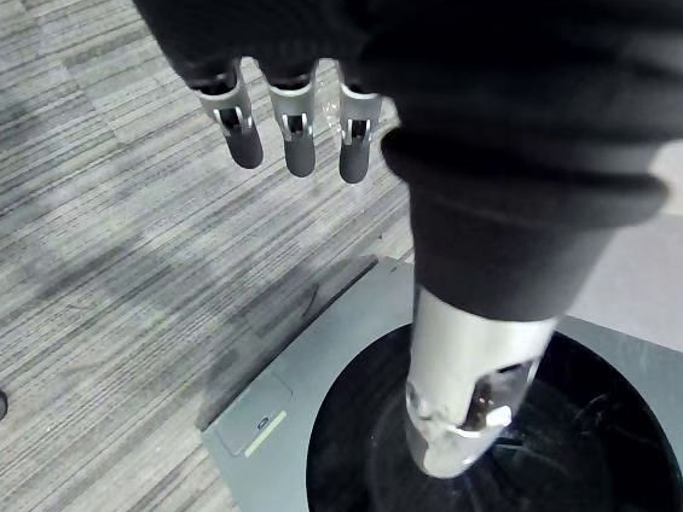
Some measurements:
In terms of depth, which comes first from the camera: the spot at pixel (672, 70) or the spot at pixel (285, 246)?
The spot at pixel (672, 70).
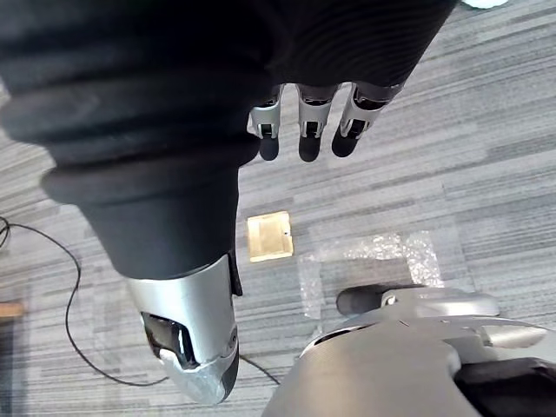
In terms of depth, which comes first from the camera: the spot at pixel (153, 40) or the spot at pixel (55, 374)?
The spot at pixel (153, 40).
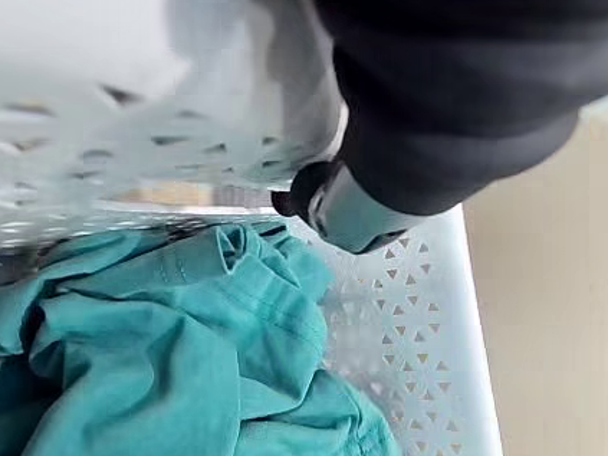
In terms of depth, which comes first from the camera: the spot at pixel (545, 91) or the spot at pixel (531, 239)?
The spot at pixel (545, 91).
